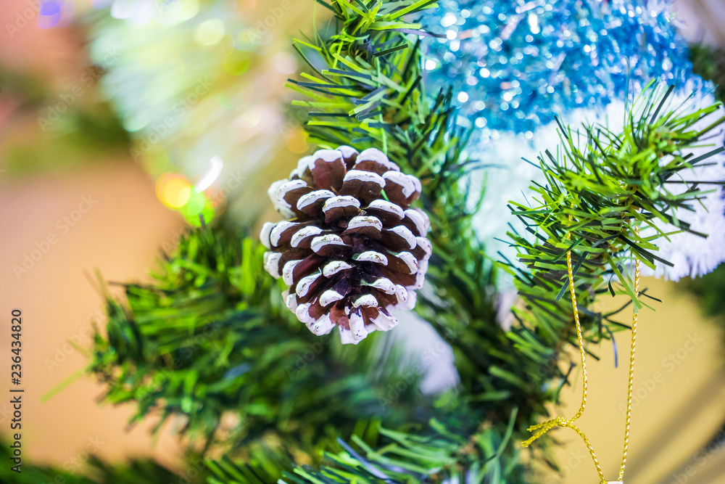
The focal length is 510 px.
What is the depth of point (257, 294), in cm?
17.6
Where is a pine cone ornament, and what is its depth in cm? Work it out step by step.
Pixel: (348, 242)
Edge pixels: (342, 146), (355, 343)
Span in the image = sqrt((355 - 342)**2 + (343 - 146)**2) = 197 px
True span ~ 4.9 cm
Distance from the camera = focal length * true span / span in the image = 510 * 4.9 / 197 = 12.7 cm
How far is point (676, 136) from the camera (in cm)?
10.6
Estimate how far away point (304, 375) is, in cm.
18.7
